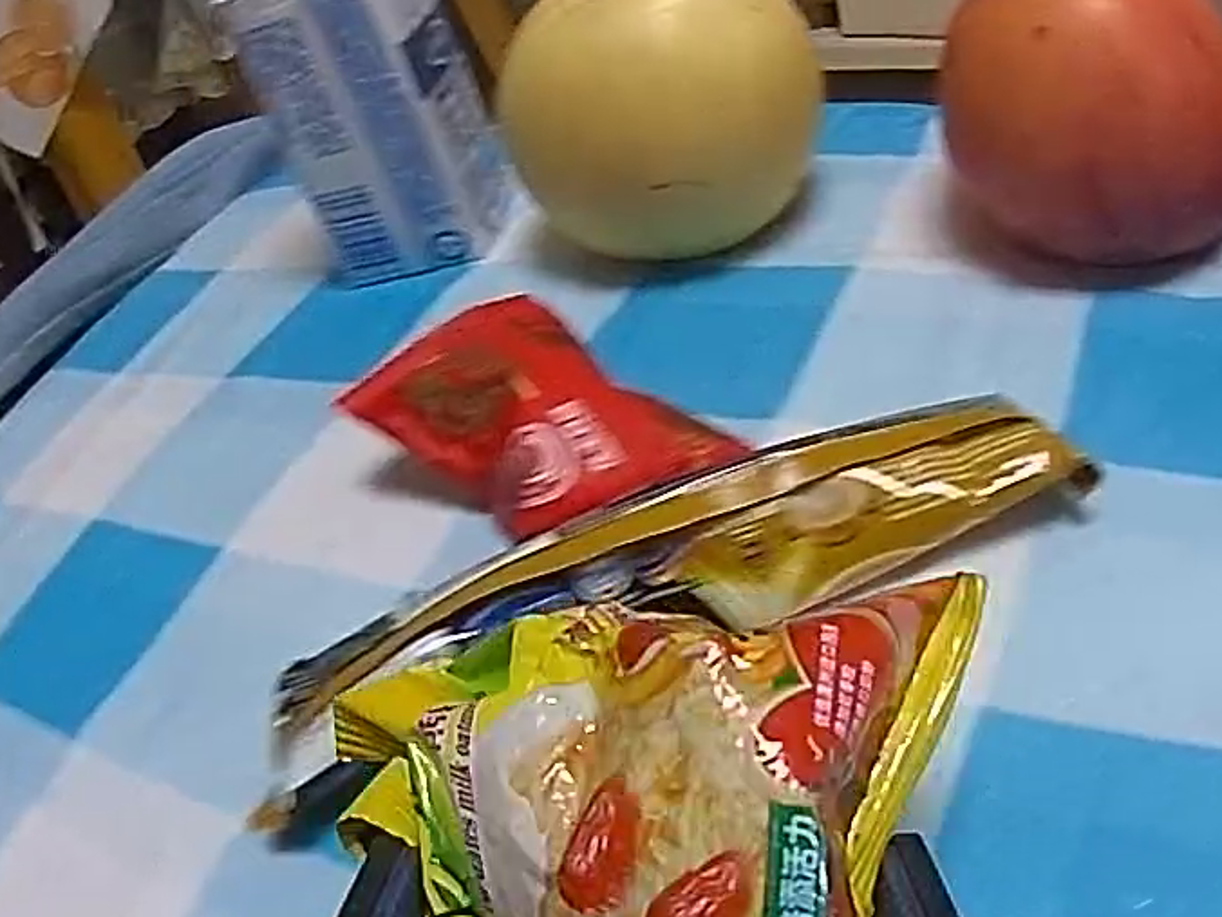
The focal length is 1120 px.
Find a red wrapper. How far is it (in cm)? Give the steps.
Position in the image: (537, 438)
Endpoints: (487, 508), (592, 354)
Apparent size = √((592 - 487)² + (508 - 354)²) = 186 px
Actual size ≈ 3.5 cm
Depth = focal length × actual size / apparent size = 1120 × 3.5 / 186 = 21.1 cm
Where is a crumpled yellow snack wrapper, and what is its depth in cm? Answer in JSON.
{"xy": [682, 890], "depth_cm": 9.5}
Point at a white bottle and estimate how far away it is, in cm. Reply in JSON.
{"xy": [347, 58], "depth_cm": 25.3}
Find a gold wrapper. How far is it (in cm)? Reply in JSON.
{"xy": [836, 501], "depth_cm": 17.7}
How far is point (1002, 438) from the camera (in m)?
0.180
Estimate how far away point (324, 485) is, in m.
0.245
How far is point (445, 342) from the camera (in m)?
0.221
